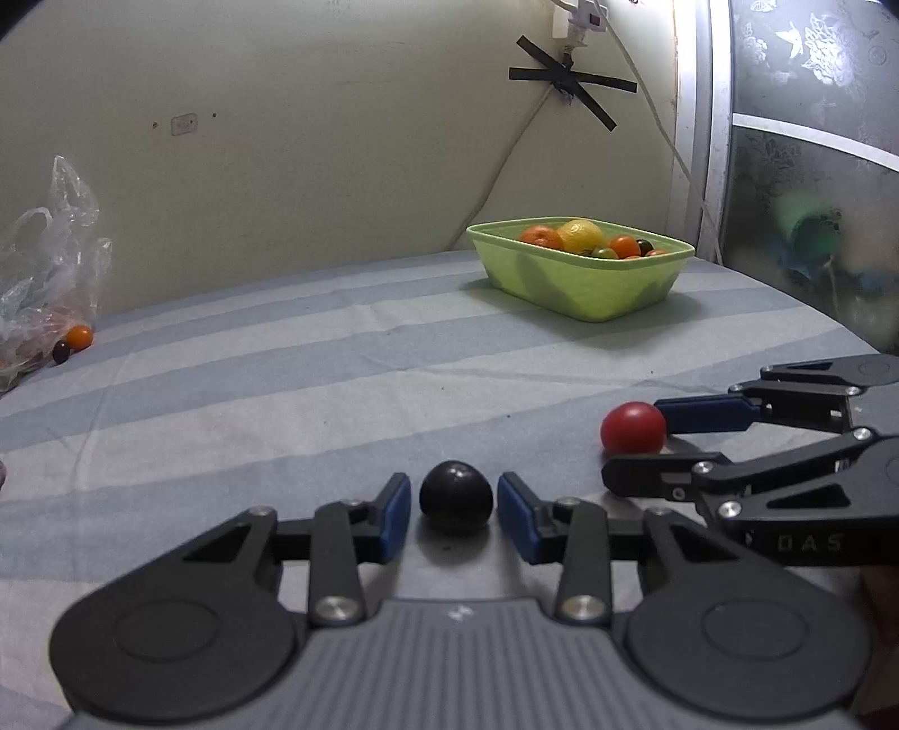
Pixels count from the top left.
Prompt: Were the red fruit seen at (634, 427) exchanged with an item placed at the very middle of the picture, in which direction, left or right, would the red fruit seen at (634, 427) be carried?
Response: Left.

Prompt: If a caption for this image read 'the red fruit seen at (634, 427) is on the right, the dark round fruit seen at (457, 496) is on the left', would the caption contain an error?
Response: No.

Prompt: If someone accidentally deleted half the image and the green basket seen at (585, 281) survived, which half went, left or right?
Response: Left.

